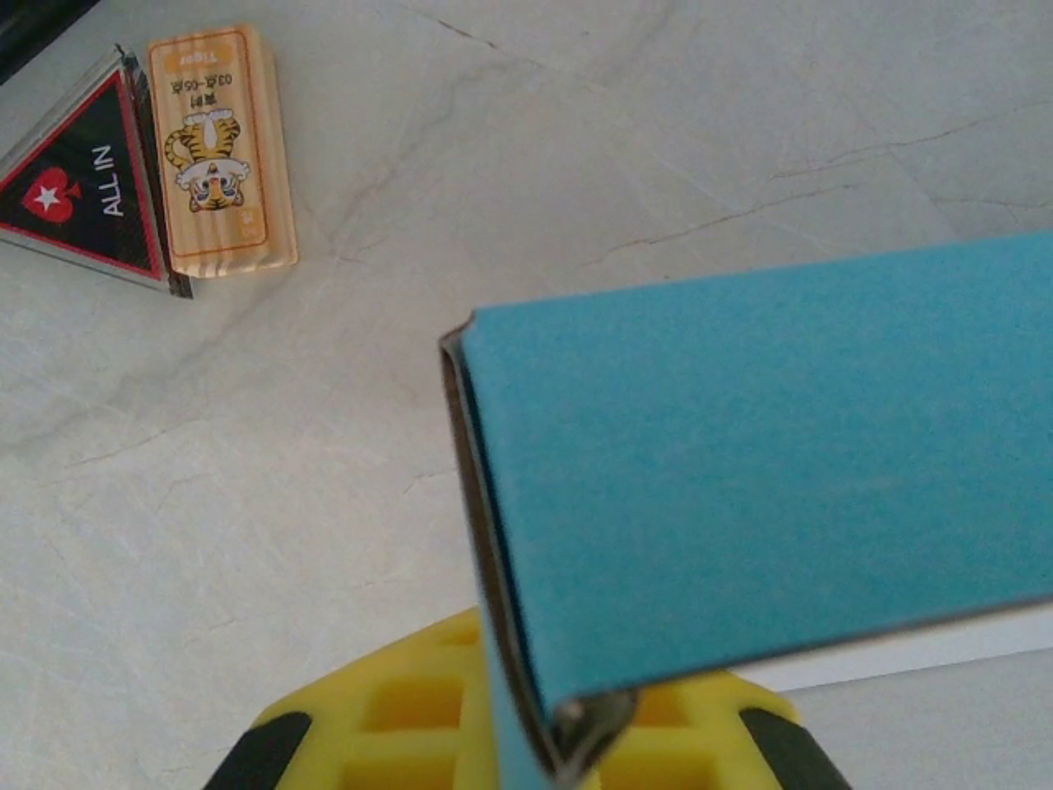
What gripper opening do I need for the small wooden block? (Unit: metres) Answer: approx. 0.031m
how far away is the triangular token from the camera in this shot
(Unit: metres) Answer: approx. 0.174m
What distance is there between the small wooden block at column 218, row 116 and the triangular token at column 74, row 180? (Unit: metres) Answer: approx. 0.047m
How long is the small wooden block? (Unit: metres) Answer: approx. 0.061m
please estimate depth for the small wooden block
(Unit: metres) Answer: approx. 0.164m
